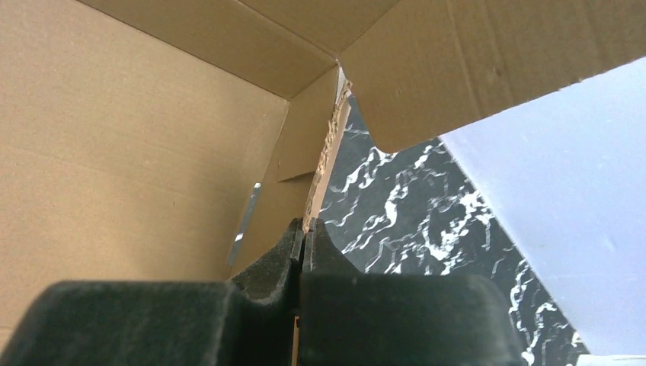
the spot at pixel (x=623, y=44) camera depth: 9.4 cm
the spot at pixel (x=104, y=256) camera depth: 19.7 cm
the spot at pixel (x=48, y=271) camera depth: 18.6 cm
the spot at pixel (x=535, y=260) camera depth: 49.3 cm
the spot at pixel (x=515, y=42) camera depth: 11.1 cm
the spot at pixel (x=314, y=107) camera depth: 20.0 cm
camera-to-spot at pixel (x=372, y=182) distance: 40.4 cm
